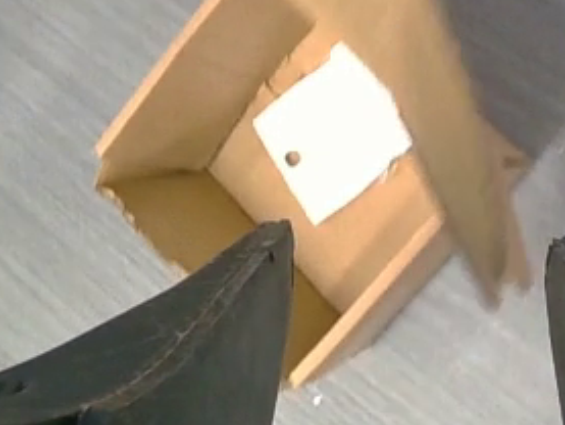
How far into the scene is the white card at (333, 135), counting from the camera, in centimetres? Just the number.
32.7

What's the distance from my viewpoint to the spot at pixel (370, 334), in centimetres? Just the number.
30.6

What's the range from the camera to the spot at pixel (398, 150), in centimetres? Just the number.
31.3

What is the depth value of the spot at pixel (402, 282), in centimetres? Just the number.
26.8

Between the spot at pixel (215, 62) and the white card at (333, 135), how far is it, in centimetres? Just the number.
5.6

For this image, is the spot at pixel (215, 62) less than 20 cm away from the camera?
No.

